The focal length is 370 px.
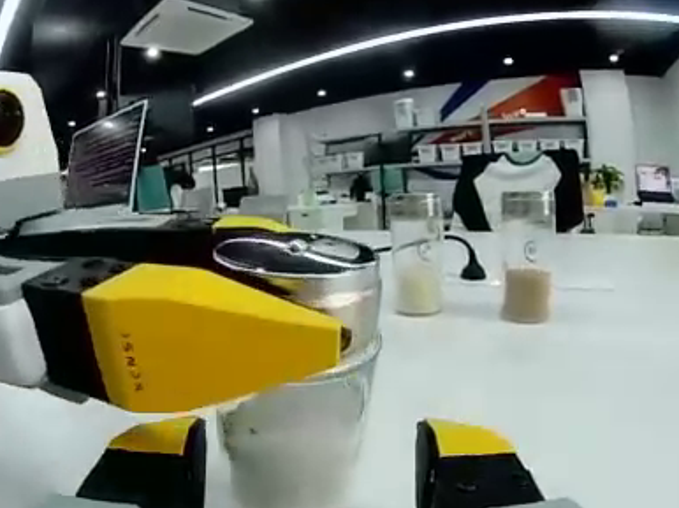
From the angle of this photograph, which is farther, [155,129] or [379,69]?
[379,69]

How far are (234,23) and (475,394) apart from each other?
137.30 inches

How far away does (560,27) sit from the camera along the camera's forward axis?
11.236ft

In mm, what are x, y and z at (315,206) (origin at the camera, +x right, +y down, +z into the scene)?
(-244, -494, 3830)

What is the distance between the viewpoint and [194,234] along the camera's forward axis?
4.52 inches

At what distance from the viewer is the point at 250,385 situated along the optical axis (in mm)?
62

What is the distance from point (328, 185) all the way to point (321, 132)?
0.865 metres

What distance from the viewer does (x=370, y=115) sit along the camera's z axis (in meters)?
5.424

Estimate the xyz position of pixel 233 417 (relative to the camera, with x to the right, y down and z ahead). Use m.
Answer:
(-0.027, 0.042, 0.087)

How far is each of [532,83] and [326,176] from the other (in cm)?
340.5

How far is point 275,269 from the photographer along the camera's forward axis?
80 millimetres

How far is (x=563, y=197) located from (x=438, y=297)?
826 millimetres

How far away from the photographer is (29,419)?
168 millimetres

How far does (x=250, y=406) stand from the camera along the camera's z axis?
3.31 inches

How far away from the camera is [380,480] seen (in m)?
0.147

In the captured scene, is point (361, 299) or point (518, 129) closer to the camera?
point (361, 299)

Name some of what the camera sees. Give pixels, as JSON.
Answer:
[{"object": "table", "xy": [665, 415]}]

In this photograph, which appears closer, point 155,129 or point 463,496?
point 463,496
